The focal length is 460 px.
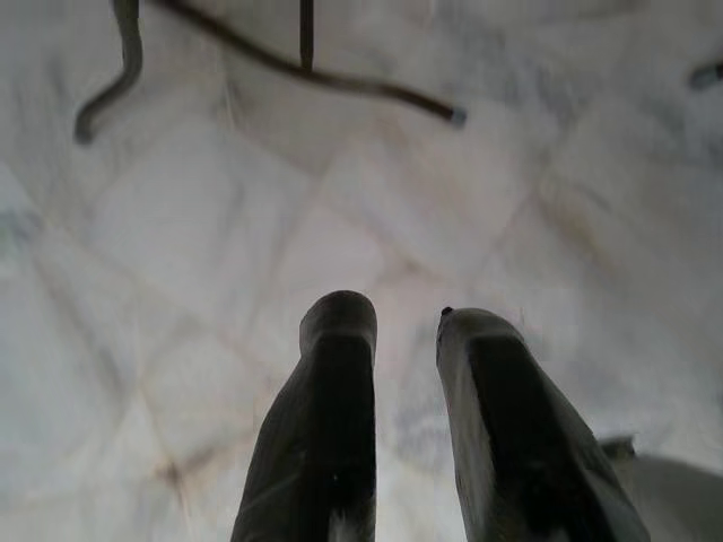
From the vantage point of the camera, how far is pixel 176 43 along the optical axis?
2.586 ft

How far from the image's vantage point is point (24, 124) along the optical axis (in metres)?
0.820

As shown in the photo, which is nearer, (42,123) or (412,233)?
(412,233)

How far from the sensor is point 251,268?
68.7 cm

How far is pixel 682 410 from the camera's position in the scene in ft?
1.865

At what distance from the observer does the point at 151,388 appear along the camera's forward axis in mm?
691

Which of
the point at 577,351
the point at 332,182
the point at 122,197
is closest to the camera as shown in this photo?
the point at 577,351

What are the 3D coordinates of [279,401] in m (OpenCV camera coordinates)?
(-0.014, 0.021, 0.074)

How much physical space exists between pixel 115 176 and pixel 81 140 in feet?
0.274

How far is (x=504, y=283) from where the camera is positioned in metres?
0.624

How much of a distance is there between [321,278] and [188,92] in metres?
0.406

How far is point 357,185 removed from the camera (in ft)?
2.189

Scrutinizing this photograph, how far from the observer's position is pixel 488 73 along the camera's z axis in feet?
2.160

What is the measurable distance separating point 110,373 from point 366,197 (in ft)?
1.572

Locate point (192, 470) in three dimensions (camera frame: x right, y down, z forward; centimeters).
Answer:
(-25.0, 29.1, 66.6)

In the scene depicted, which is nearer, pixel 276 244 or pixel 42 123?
pixel 276 244

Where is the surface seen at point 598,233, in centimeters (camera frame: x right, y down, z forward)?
(31.2, -5.0, 61.2)

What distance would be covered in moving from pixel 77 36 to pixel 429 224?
72.4cm

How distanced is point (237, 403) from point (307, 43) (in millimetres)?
498

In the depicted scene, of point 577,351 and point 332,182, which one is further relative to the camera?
point 332,182

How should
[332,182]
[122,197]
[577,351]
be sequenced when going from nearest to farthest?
[577,351] → [332,182] → [122,197]

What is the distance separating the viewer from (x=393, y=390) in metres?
0.632

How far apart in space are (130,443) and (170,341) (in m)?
0.163
